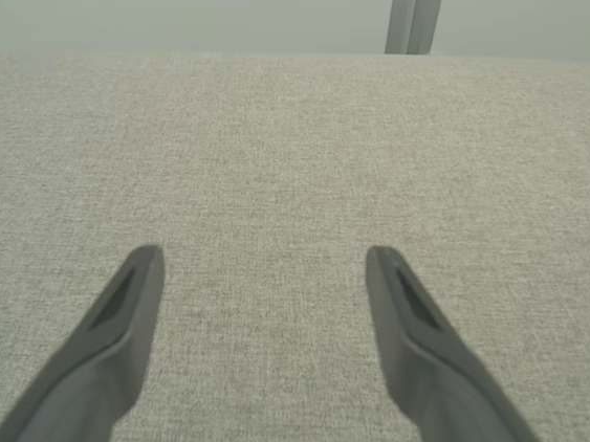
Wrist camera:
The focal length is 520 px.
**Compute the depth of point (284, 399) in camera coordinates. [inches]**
6.8 inches.

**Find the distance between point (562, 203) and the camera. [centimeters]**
25.7 centimeters.

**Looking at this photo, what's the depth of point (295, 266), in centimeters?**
21.8 centimeters.

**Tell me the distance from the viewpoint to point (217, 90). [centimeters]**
34.7 centimeters.

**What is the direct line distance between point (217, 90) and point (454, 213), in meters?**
0.184 meters.

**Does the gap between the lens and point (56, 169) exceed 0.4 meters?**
No.

